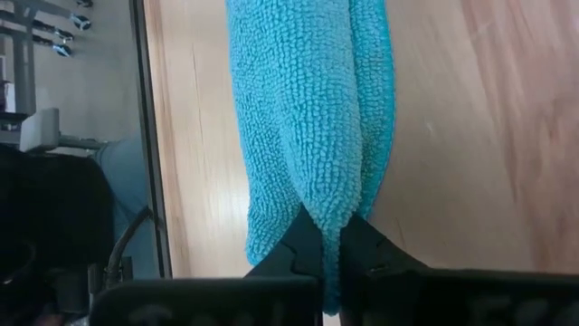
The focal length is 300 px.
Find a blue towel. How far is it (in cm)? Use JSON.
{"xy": [312, 66], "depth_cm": 9.6}
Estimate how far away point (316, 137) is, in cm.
9.2
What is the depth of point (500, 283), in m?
0.035
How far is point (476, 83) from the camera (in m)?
0.099
